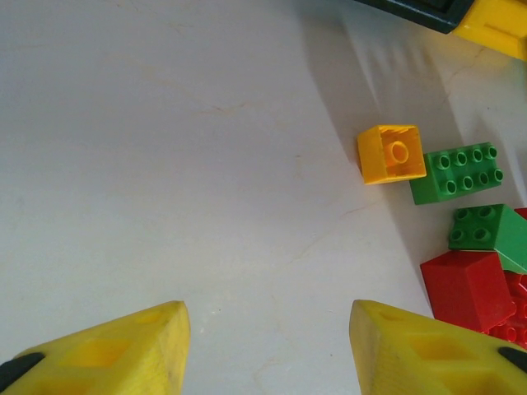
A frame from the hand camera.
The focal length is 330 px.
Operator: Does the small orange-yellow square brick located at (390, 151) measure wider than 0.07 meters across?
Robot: No.
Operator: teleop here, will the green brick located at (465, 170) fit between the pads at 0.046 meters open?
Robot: Yes.
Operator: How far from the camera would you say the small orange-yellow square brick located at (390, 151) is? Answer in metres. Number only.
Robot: 0.186
